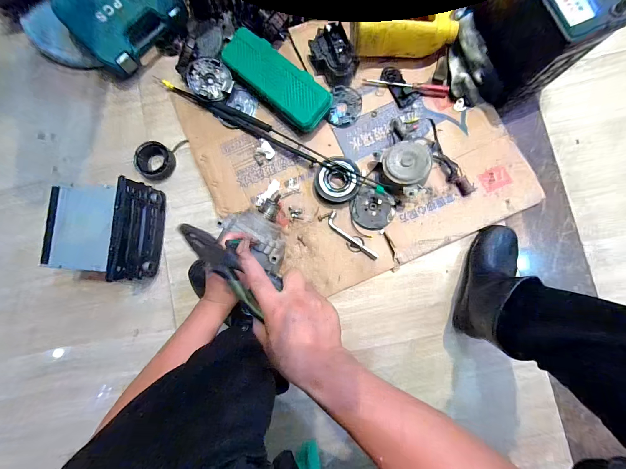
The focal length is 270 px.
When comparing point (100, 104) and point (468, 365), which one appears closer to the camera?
point (468, 365)

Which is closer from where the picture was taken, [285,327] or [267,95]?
[285,327]

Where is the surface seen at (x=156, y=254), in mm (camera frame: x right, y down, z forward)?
(-368, 46, 637)

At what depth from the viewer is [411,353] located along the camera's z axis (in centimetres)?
60.3

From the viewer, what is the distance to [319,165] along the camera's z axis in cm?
61.4

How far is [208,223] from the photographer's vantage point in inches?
25.80

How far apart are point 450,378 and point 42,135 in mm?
1194

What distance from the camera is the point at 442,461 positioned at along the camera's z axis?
224 mm

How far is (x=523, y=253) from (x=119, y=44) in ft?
3.665

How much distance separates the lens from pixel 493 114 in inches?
24.92

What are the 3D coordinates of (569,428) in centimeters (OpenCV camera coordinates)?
(56.2, 42.6, 59.4)

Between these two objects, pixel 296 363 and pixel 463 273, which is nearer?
pixel 296 363

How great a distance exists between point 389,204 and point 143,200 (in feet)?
1.800

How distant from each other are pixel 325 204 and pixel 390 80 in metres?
0.335

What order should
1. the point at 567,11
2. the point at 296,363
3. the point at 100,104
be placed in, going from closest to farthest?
1. the point at 296,363
2. the point at 567,11
3. the point at 100,104

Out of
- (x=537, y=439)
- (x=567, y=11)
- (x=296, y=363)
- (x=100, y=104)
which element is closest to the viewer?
(x=296, y=363)

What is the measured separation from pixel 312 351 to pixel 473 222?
0.506 metres

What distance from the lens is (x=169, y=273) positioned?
0.652m

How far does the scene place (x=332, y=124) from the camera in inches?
25.72

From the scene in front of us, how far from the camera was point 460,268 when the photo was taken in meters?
0.618

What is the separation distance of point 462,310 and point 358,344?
233mm

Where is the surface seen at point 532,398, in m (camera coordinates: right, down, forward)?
(0.489, 0.365, 0.604)

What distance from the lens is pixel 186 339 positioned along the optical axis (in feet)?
1.233
